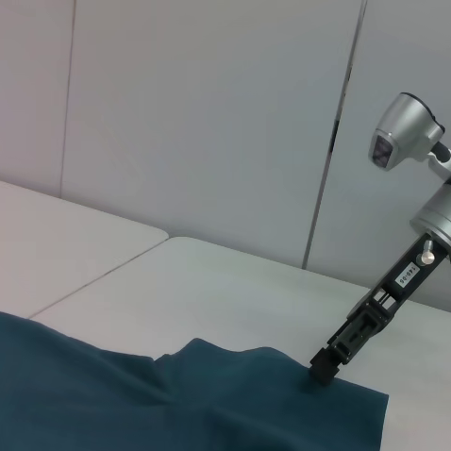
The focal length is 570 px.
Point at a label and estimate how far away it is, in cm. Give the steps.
Location: (412, 269)
Edge pixels: (399, 283), (415, 265)
Span in pixels = √((415 − 399)² + (283 − 265)²) = 24 px
Physical span ≈ 1.9 cm
Depth = focal length × physical span ÷ span in pixels = 570 × 1.9 ÷ 24 = 45.1 cm
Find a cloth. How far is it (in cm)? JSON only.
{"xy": [56, 393], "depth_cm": 43.4}
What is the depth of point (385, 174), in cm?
74.1
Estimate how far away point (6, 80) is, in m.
0.84
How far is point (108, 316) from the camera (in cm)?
56.6
